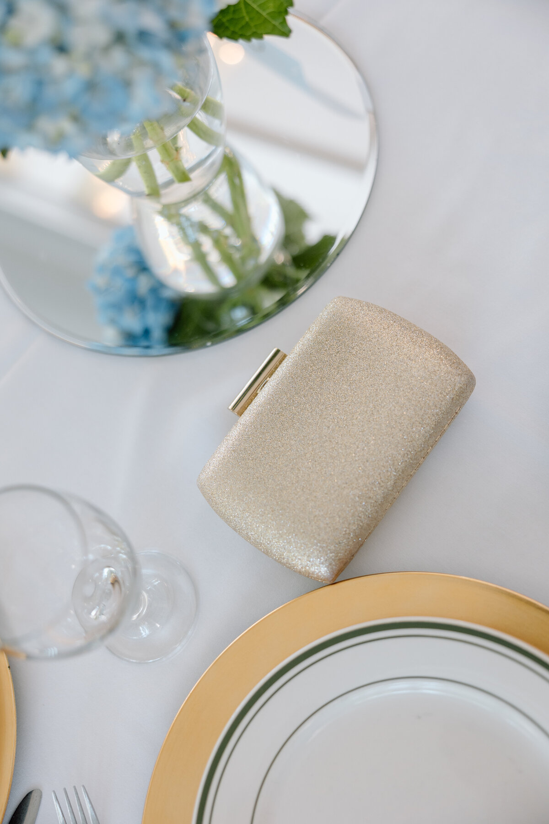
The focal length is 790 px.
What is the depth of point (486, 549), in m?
0.478
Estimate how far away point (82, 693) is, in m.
0.494
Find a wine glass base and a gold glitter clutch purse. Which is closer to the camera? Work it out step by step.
Wine glass base: pixel (157, 611), depth ~ 50.8 cm
Gold glitter clutch purse: pixel (334, 436), depth ~ 45.3 cm
Comparison: 45.3 < 50.8
Closer to the camera: gold glitter clutch purse
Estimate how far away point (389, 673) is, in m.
0.445
